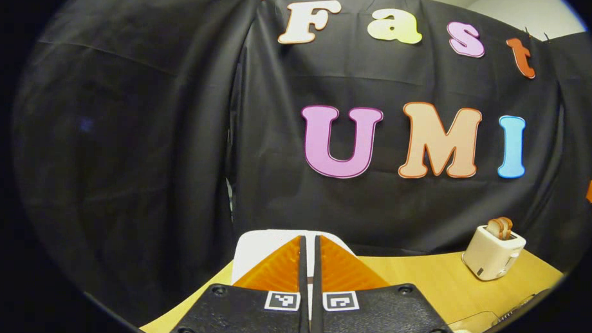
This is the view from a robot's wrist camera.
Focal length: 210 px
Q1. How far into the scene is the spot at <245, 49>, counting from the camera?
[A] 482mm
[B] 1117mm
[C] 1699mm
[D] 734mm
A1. [D]

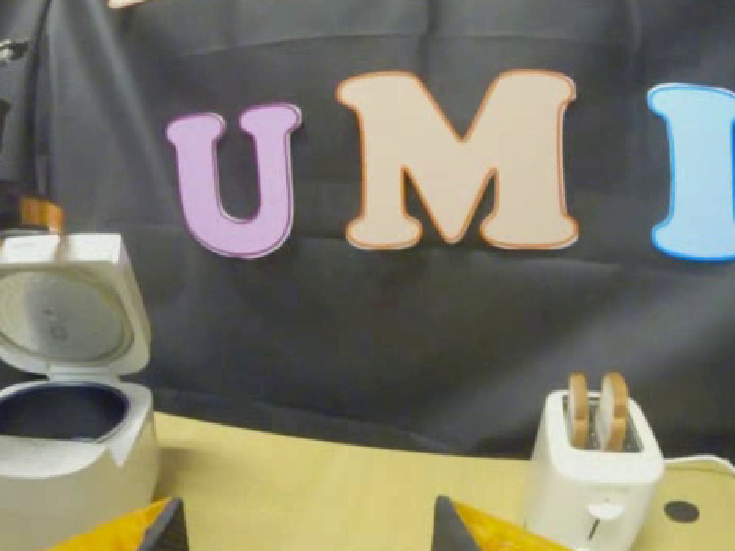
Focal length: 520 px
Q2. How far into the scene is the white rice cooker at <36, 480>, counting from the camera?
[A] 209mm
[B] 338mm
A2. [B]

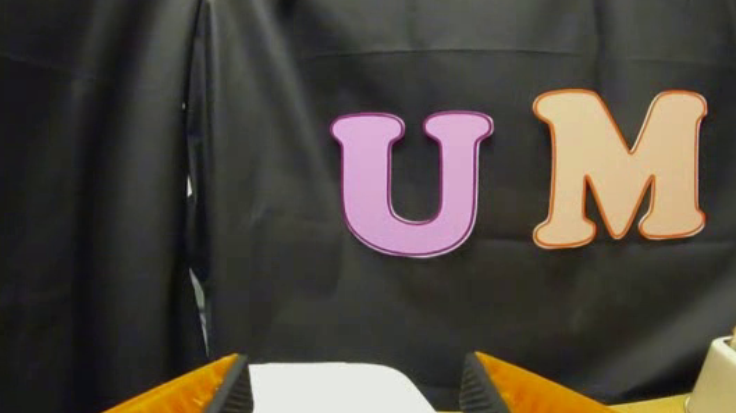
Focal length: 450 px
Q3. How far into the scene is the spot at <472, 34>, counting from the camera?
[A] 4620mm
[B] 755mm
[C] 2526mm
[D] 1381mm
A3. [B]

